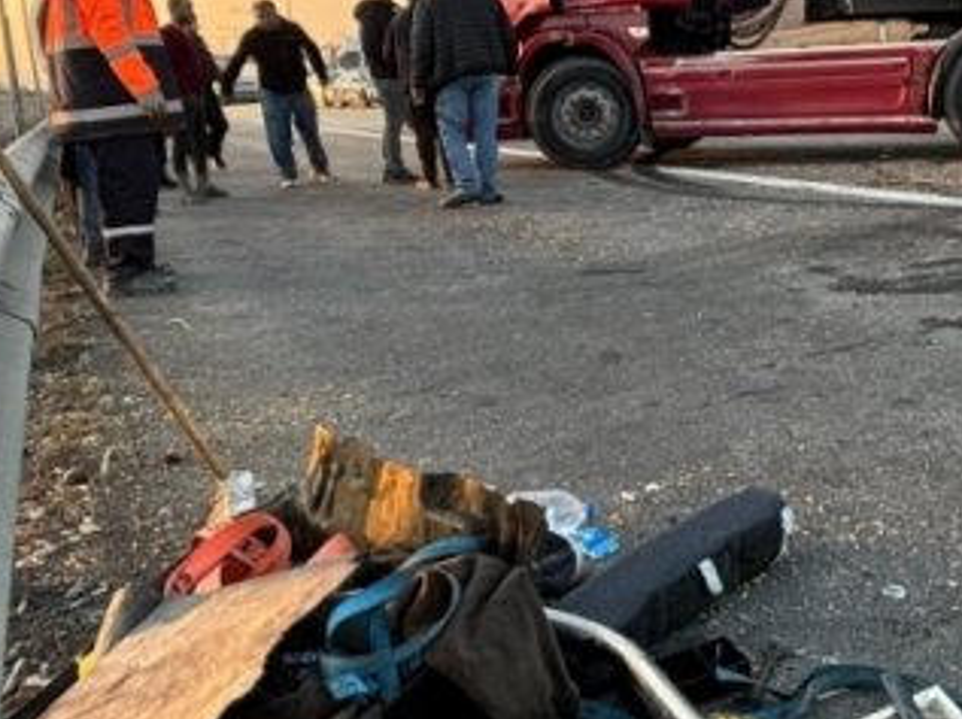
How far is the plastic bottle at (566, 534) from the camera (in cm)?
249.2
